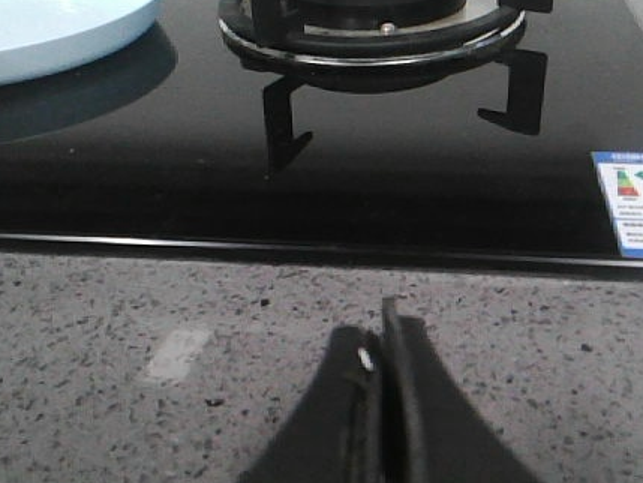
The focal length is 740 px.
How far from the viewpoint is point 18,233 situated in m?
0.253

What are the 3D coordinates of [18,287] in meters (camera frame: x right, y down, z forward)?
(-0.093, 0.014, 0.238)

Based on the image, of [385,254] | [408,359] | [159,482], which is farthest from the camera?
[385,254]

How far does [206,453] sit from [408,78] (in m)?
0.215

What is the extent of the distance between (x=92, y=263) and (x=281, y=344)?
76mm

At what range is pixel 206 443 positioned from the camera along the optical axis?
184 millimetres

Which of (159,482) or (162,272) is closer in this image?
(159,482)

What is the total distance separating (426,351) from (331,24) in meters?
0.307

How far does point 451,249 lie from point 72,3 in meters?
0.321

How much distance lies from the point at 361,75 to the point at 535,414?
0.207m

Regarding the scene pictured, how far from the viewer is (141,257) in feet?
0.808

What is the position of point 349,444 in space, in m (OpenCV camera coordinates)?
(0.003, 0.022, 0.081)

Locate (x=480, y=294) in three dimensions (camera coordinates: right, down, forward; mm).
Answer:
(48, 16, 221)

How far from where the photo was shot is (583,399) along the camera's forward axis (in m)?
0.187

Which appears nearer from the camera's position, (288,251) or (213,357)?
(213,357)

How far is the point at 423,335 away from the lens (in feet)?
0.358

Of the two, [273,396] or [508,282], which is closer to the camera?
[273,396]

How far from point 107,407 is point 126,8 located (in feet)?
0.979

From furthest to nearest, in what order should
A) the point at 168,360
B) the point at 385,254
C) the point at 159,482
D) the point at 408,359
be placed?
the point at 385,254 → the point at 168,360 → the point at 159,482 → the point at 408,359

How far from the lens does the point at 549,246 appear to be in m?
0.227

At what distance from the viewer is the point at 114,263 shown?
0.245 metres

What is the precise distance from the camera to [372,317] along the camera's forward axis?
216mm

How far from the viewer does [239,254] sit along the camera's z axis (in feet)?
0.790
